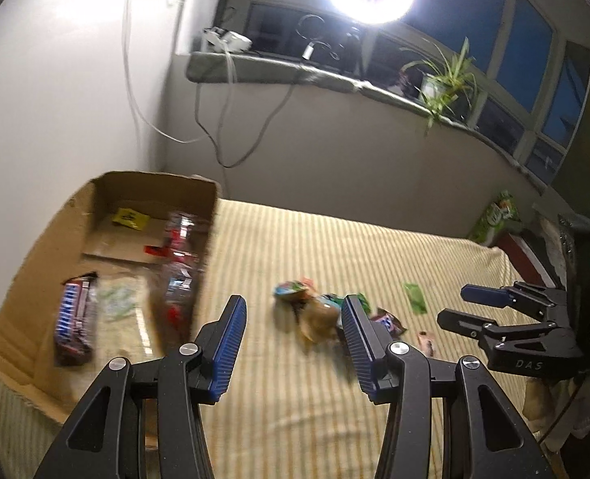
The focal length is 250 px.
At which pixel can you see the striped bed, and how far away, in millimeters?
(299, 414), 163 millimeters

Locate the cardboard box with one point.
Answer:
(55,260)

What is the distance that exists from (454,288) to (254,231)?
0.305m

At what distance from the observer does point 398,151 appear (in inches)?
25.55

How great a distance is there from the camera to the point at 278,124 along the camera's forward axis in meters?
0.583

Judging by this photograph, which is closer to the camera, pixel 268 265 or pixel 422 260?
pixel 268 265

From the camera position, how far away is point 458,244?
412mm

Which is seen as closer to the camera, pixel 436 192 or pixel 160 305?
pixel 160 305

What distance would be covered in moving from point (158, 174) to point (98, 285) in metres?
0.148

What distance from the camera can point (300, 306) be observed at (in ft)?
0.789

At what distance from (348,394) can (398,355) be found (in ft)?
0.497

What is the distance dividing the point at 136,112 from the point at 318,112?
0.430m

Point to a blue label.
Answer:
[76, 316]

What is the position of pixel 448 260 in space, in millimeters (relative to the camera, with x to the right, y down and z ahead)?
(260, 37, 366)

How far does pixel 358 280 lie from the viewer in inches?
11.54

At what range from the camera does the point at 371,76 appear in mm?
1097

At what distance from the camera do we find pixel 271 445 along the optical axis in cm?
13.8

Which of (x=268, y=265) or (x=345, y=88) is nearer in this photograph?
(x=268, y=265)

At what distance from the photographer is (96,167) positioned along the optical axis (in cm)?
30.0

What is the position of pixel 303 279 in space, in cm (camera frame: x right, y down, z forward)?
(1.0, 4.4, 27.4)
